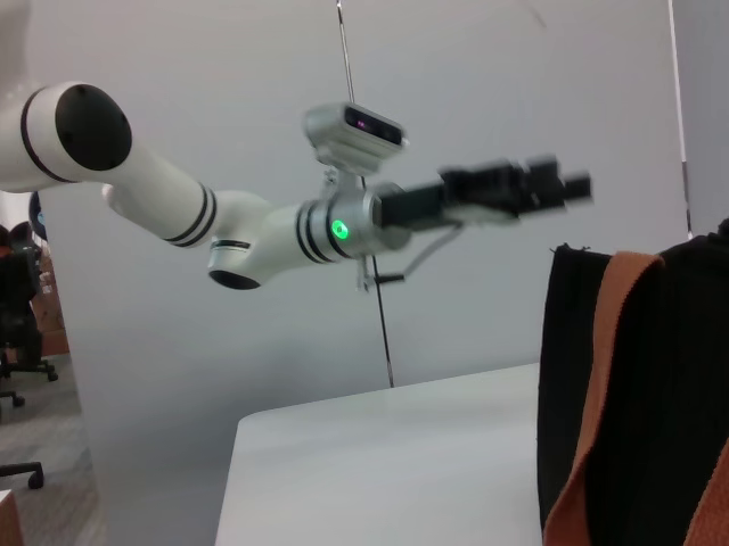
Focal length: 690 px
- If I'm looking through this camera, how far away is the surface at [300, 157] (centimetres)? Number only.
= 82.2
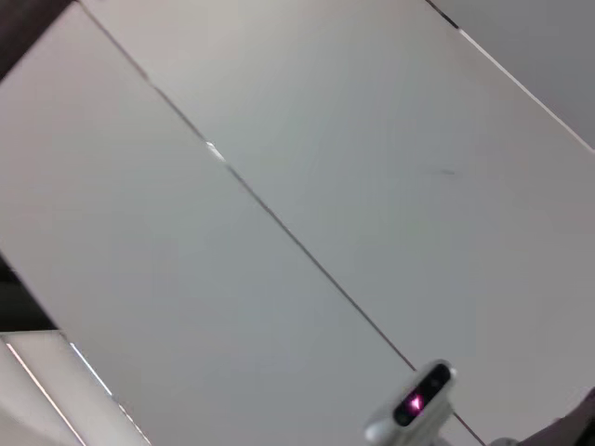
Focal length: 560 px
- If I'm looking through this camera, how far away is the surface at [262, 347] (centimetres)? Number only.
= 83.6
